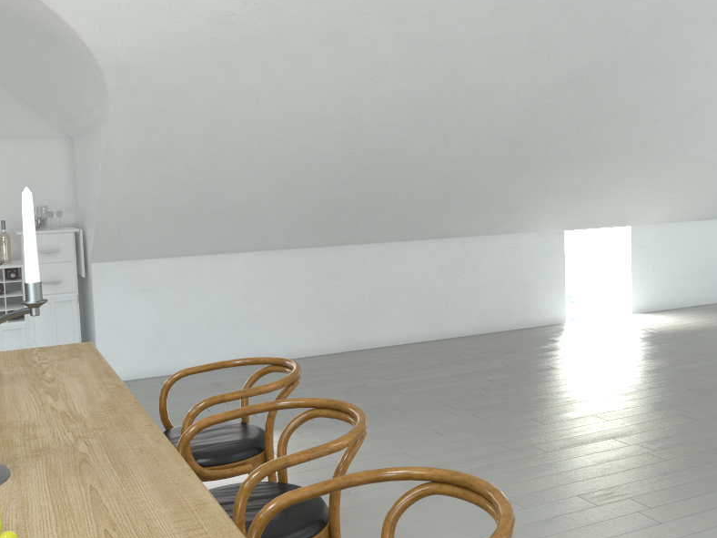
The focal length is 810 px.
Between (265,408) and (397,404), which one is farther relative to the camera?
(397,404)

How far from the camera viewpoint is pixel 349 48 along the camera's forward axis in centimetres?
479

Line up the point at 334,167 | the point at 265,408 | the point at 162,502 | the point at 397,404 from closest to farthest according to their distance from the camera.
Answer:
the point at 162,502
the point at 265,408
the point at 397,404
the point at 334,167

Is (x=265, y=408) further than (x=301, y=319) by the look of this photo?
No

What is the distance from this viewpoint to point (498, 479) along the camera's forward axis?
3.82 meters

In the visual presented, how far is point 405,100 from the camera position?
17.6ft

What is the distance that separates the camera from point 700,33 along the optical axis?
223 inches

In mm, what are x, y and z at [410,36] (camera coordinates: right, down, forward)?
(317, -1406, 4849)

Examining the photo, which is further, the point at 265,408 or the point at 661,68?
the point at 661,68

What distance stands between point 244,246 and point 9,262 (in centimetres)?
176

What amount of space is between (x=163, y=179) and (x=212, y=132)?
54 cm

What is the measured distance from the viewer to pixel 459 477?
6.08 ft

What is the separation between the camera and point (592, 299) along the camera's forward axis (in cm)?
2099

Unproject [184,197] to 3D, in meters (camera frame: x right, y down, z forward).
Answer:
(-1.21, -0.50, 5.59)

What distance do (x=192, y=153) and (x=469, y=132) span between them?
2.03m

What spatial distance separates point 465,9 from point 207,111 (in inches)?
65.8

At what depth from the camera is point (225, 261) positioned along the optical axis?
6393 mm

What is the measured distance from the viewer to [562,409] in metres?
4.93

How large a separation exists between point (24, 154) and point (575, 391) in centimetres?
454

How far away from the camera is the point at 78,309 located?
6156 millimetres

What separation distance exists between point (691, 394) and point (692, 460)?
1277 millimetres

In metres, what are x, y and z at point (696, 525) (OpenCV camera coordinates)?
(1.35, 1.02, 3.23)

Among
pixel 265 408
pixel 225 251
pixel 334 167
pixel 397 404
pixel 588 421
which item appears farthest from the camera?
pixel 225 251
